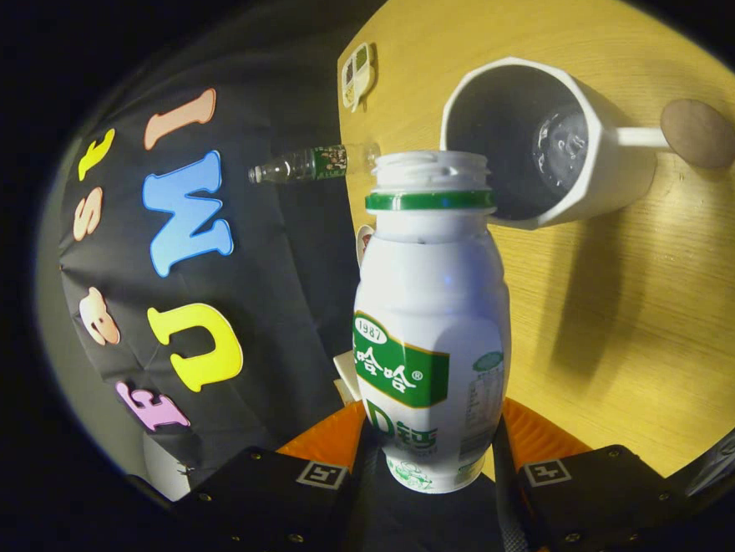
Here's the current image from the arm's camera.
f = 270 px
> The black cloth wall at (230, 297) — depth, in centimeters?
71.3
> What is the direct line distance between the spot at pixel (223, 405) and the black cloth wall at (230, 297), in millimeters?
411
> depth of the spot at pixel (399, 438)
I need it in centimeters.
8.9
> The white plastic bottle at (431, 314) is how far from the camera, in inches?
2.7
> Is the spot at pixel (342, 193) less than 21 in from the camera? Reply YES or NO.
NO
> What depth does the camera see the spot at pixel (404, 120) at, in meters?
0.335
